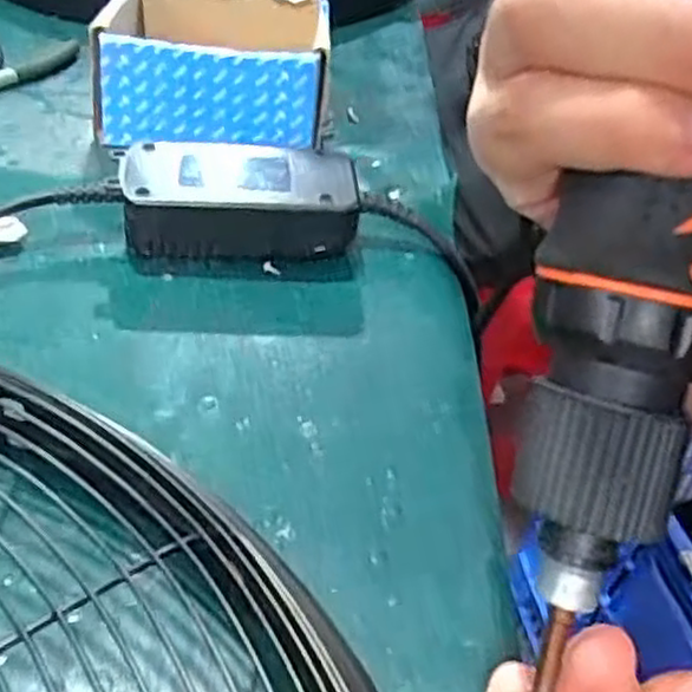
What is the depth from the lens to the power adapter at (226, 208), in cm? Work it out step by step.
Edges: (123, 201), (360, 201)
Real size parallel to the image plane ≈ 12.1 cm
Size in the image = 360 - 123 = 237 px
Focal length ≈ 840 px
Depth = focal length · real size / size in the image = 840 · 12.1 / 237 = 42.9 cm
